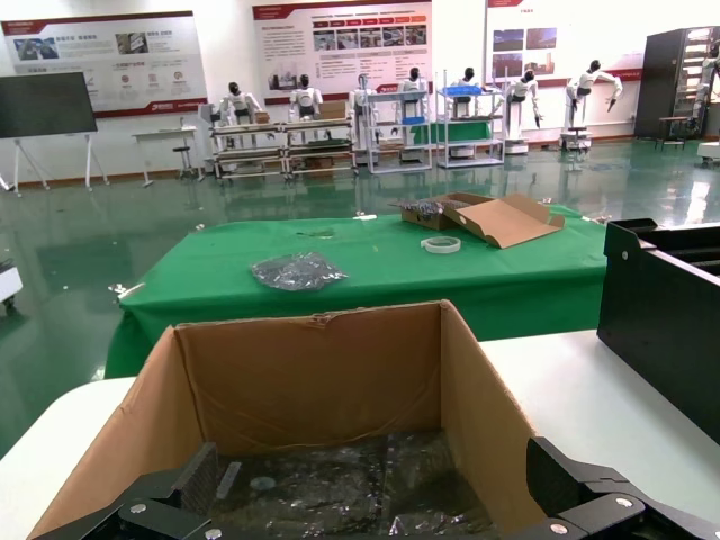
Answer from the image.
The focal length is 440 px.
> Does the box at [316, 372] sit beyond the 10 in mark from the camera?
Yes
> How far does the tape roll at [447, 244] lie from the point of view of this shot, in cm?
Approx. 108.5 cm
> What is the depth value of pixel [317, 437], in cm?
Approx. 42.2 cm
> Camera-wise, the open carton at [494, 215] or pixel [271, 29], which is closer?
The open carton at [494, 215]
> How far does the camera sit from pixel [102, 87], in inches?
Approx. 248.4 in
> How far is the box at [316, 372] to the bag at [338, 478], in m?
Approx. 0.091 m
